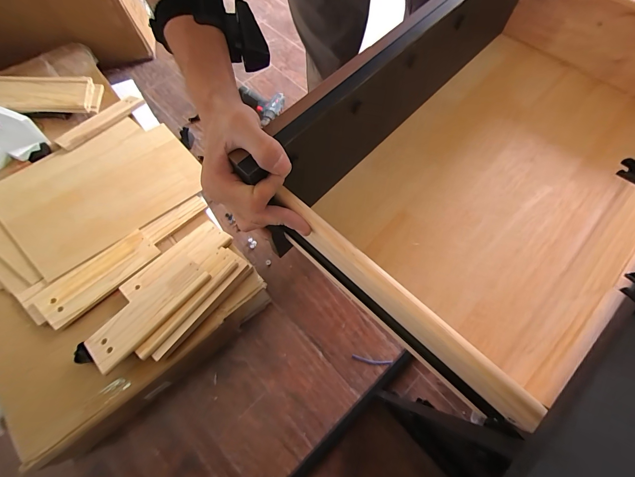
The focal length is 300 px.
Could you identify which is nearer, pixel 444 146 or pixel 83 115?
pixel 444 146

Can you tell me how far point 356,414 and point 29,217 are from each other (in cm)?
98.9

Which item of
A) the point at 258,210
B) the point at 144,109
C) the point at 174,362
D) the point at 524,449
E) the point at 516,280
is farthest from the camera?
the point at 144,109

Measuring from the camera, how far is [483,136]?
43.7 centimetres

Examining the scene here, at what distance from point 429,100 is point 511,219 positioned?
0.735 feet

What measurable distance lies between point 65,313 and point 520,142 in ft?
3.303

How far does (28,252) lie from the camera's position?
75.4 cm

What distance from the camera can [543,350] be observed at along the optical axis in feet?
0.886

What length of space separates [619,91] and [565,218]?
261 mm

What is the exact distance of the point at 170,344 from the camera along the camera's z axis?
66.8cm

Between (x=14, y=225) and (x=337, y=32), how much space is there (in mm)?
925

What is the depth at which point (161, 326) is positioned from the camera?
2.215 feet

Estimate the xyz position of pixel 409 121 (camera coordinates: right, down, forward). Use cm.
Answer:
(14.0, -17.7, 45.0)

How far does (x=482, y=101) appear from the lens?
1.521 ft

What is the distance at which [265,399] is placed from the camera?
30.13 inches

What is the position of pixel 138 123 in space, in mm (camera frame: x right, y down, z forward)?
(-606, -388, 999)

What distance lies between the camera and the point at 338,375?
78.8 centimetres

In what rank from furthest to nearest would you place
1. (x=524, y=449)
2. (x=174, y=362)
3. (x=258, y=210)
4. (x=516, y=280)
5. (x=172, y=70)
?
(x=172, y=70), (x=174, y=362), (x=516, y=280), (x=258, y=210), (x=524, y=449)

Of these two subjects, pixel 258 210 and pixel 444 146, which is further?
pixel 444 146

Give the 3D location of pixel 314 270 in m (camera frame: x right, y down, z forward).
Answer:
(-0.010, 0.098, 0.910)

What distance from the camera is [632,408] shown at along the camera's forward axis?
16.7 centimetres

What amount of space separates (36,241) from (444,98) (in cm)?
101.1

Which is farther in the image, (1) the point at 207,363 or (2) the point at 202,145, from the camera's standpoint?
(2) the point at 202,145
